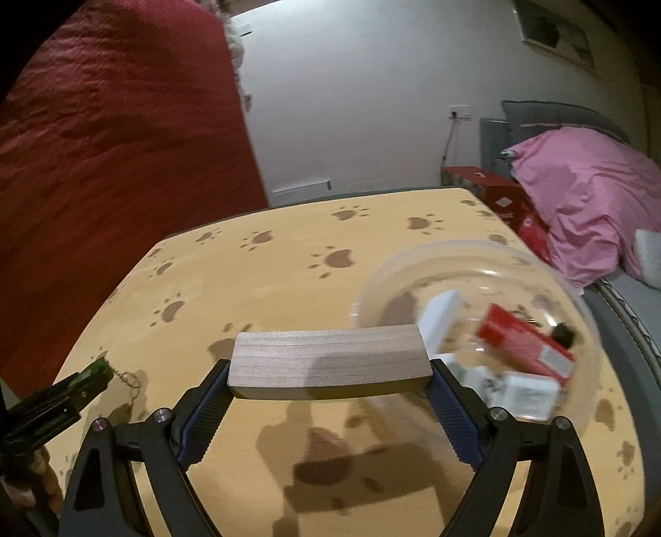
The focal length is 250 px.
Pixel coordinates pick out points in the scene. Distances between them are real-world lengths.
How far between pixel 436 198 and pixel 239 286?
1.245 ft

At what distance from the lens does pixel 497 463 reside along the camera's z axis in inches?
1.81

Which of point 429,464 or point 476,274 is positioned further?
point 476,274

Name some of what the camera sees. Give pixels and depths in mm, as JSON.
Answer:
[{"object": "red box", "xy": [521, 341], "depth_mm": 144}]

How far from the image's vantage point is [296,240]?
0.384 meters

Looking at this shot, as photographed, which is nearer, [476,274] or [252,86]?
[476,274]

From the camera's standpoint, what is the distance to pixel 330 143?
144.2 cm

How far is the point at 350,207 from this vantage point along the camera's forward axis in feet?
1.471

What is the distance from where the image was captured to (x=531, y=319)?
0.628 feet

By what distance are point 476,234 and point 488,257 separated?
83mm

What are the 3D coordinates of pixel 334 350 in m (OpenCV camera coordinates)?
(0.001, 0.026, 0.110)

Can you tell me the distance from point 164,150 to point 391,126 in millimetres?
1311

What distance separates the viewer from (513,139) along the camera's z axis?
1092mm

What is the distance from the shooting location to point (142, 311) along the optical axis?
0.326 meters

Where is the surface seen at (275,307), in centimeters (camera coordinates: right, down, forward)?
(-6.1, 1.7, 27.5)

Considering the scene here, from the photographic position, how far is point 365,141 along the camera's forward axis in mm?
1415

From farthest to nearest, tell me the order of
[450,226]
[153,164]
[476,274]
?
[153,164]
[450,226]
[476,274]

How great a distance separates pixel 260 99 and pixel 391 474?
5.998 ft
